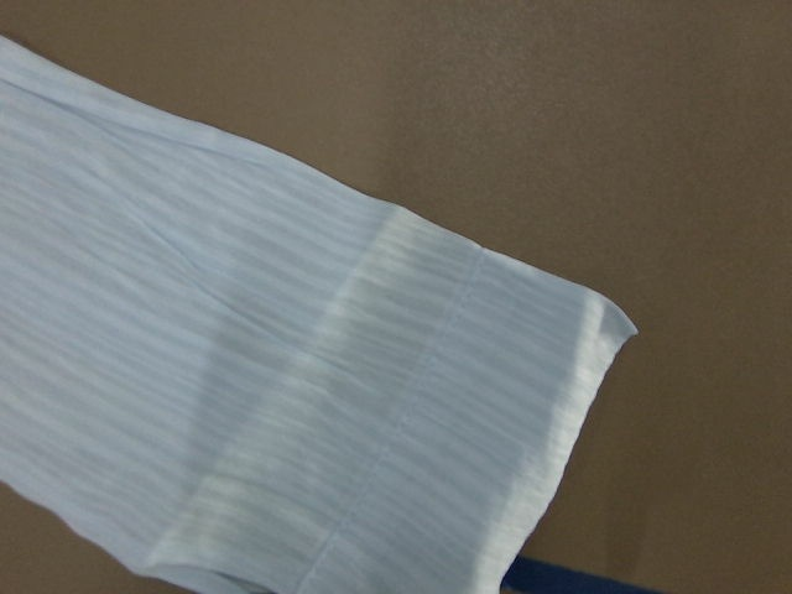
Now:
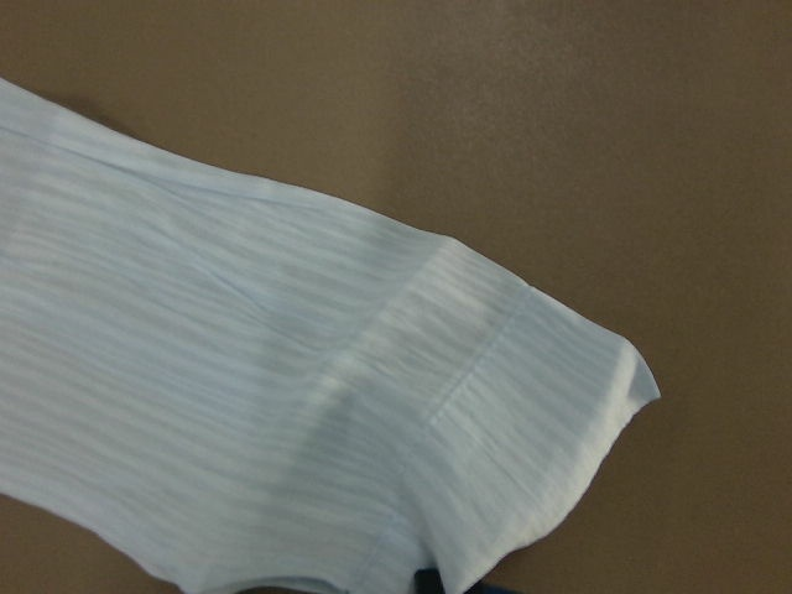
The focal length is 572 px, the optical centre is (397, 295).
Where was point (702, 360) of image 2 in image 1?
[663, 312]
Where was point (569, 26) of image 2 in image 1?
out of view
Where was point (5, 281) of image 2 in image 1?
out of view
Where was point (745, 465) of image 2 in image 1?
[709, 422]
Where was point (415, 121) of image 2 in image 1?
[361, 63]
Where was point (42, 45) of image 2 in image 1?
out of view
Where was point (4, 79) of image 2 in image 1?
out of view
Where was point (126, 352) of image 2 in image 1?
[58, 308]
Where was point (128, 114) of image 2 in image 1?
[60, 59]
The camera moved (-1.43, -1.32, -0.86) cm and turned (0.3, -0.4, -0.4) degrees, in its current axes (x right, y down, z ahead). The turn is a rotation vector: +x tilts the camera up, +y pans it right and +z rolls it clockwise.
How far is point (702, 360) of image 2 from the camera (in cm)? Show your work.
Same point in image 1: (663, 312)
Lens distortion: small
With the camera's turn undone = (663, 312) rotated by (-0.3, 0.4, 0.4) degrees = (668, 317)
Parallax in y = 317 − 360 = -43 px
Pixels from centre = 317 − 295 = 22 px
Depth = (focal length × move down − pixels from centre × move ahead) ÷ parallax = (572 × (-1.32) − 22 × (-0.86)) ÷ (-43) = (-755.04 − (-18.92)) ÷ (-43) = -736.12 ÷ (-43) = 17.1 cm
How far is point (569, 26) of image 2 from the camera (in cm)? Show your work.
Same point in image 1: out of view, so can't triangulate
Depth ≈ 17.5 cm
